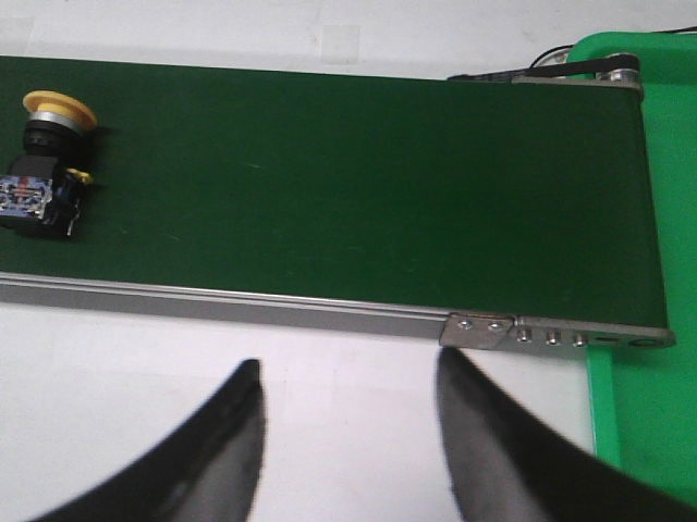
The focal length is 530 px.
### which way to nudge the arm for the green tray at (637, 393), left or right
right

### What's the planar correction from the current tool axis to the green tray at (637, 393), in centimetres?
Shift 17.2 centimetres to the right and 12.6 centimetres down.

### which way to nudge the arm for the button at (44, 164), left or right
left

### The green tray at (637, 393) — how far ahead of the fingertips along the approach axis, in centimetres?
17.9 centimetres ahead.

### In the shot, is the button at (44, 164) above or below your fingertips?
In the shot, the button at (44, 164) is above the fingertips.

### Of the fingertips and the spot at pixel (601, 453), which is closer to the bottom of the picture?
The spot at pixel (601, 453) is closer to the bottom edge than the fingertips.

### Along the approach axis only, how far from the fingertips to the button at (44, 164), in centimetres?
Still 19.4 centimetres.

